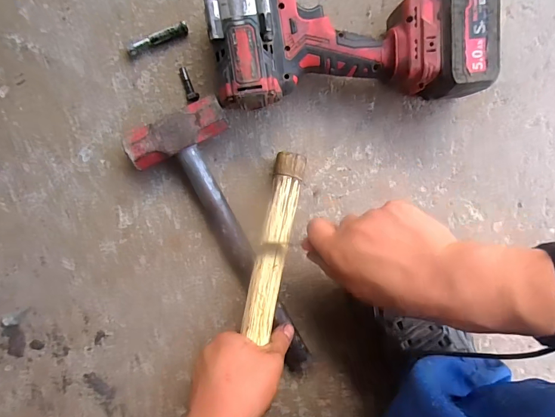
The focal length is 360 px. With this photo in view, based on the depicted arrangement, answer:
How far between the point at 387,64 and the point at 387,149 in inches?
3.87

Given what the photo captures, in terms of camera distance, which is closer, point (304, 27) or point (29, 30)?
point (304, 27)

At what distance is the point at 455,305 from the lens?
0.811 ft

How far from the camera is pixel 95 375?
1.417 feet

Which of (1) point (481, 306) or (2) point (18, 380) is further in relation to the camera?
(2) point (18, 380)

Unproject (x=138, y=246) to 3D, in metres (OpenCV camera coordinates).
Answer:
(-0.161, 0.044, 0.413)

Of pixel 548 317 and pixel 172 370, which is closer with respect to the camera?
pixel 548 317

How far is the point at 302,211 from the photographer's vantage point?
0.414 m

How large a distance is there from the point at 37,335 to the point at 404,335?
423mm

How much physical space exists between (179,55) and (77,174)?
17.5cm

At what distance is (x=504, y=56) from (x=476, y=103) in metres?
0.059

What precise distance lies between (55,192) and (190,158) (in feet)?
0.537

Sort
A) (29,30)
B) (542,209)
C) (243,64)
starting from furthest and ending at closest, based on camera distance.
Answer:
(542,209) > (29,30) > (243,64)

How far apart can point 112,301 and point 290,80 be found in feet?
1.057

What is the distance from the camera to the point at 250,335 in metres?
0.352

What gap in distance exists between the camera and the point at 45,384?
431 millimetres

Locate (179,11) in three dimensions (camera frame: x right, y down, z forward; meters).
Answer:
(-0.104, -0.210, 0.380)

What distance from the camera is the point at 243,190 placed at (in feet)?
1.340

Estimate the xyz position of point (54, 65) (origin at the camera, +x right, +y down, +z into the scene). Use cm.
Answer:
(-23.9, -15.3, 38.2)

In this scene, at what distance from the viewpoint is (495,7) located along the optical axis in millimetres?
317

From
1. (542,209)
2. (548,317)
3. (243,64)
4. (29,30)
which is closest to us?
(548,317)

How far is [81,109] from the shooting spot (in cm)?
39.0

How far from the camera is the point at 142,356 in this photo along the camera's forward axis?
0.432 m
